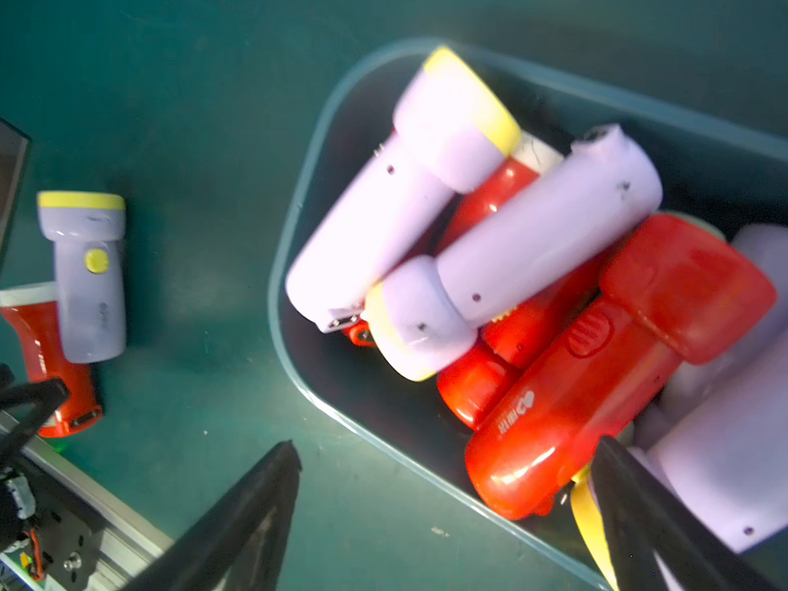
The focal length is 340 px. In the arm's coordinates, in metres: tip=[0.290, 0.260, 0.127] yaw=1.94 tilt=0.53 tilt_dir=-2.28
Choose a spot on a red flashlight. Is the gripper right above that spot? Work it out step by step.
Red flashlight: at (688, 295)
Going straight down, the gripper lands at: (481, 395)
Offset right in the picture ~ 0.071 m
Offset up in the picture ~ 0.047 m
Picture right, in the arm's axes = (cos(yaw), sin(yaw)) = (cos(1.94), sin(1.94)) = (-0.361, 0.933)
Picture up, in the arm's axes = (-sin(yaw), cos(yaw)) = (-0.933, -0.361)
Move = offset right * picture right + offset up * picture up = 0.071 * (-0.361, 0.933) + 0.047 * (-0.933, -0.361) = (-0.069, 0.049) m
New position = tip + move = (0.290, 0.260) + (-0.069, 0.049) = (0.221, 0.309) m
Distance to move = sqrt((-0.069)**2 + 0.049**2) = 0.085 m
Lined up (within 0.02 m)? 0.085 >= 0.02, so no
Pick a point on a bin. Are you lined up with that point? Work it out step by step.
Bin: at (739, 177)
Going straight down, the gripper lands at: (481, 395)
Offset right in the picture ~ 0.098 m
Offset up in the picture ~ 0.087 m
Picture right, in the arm's axes = (cos(yaw), sin(yaw)) = (cos(1.94), sin(1.94)) = (-0.361, 0.933)
Picture up, in the arm's axes = (-sin(yaw), cos(yaw)) = (-0.933, -0.361)
Move = offset right * picture right + offset up * picture up = 0.098 * (-0.361, 0.933) + 0.087 * (-0.933, -0.361) = (-0.117, 0.060) m
New position = tip + move = (0.290, 0.260) + (-0.117, 0.060) = (0.173, 0.320) m
Distance to move = sqrt((-0.117)**2 + 0.060**2) = 0.131 m
Lined up (within 0.02 m)? 0.131 >= 0.02, so no
